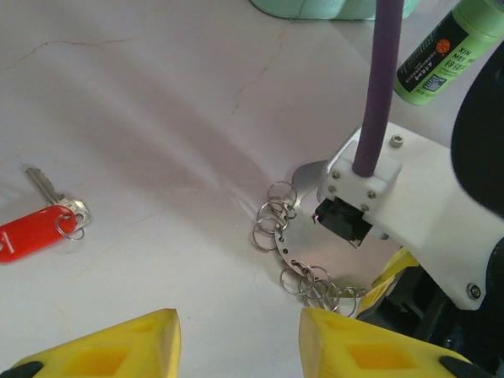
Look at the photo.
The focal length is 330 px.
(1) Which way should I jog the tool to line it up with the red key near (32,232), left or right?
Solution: left
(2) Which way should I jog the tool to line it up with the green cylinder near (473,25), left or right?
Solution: right
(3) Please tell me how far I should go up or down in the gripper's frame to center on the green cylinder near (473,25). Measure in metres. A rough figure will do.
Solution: 0.09 metres up
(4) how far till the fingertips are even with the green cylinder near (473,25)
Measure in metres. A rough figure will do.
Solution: 0.26 metres
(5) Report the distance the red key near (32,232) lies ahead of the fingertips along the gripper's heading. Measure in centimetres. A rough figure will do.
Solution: 9 centimetres
